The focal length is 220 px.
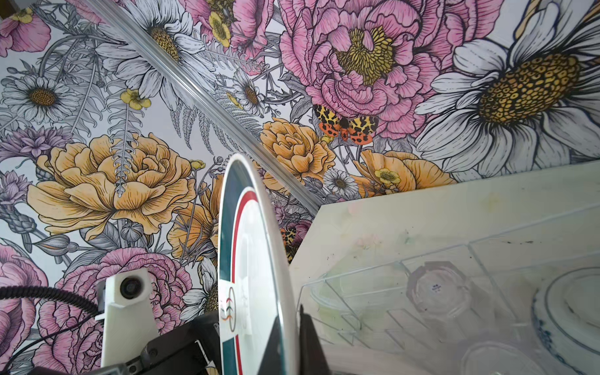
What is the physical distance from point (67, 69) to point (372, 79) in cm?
76.0

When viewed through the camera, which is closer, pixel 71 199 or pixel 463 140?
pixel 463 140

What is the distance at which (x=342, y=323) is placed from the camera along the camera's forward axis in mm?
444

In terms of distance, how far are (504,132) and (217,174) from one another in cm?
70.1

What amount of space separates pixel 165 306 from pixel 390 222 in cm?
64.4

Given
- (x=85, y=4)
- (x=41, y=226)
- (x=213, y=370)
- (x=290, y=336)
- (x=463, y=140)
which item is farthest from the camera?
(x=85, y=4)

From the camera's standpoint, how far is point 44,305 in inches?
18.76

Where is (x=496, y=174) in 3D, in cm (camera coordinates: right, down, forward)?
(36.8, -2.2, 42.7)

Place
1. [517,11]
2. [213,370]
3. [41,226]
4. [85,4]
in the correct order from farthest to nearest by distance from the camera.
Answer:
[85,4]
[41,226]
[517,11]
[213,370]

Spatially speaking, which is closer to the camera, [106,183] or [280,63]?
[280,63]

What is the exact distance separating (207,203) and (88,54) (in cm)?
48.6

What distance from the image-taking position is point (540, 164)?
0.378m

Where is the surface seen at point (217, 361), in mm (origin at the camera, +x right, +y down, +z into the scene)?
(-86, 169, 216)

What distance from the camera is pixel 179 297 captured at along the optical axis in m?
0.616

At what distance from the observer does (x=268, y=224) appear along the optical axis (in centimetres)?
7.9

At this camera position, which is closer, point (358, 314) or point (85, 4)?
point (358, 314)

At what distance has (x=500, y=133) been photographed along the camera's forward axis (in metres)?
0.375

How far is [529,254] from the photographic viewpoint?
303mm

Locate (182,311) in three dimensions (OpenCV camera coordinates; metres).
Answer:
(-0.343, 0.339, 0.614)

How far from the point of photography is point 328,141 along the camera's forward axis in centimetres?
60.5

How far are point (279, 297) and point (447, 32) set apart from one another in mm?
396

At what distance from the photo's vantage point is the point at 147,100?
0.656m

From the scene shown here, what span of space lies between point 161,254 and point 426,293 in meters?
0.654
